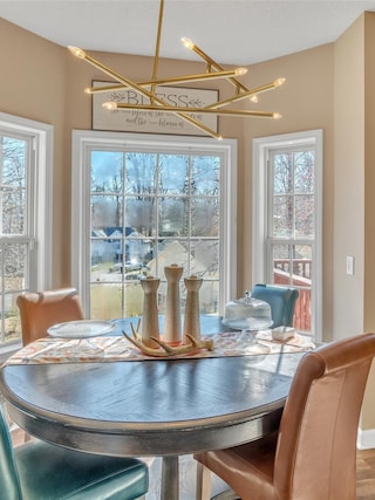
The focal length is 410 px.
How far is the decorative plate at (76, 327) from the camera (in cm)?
205.3
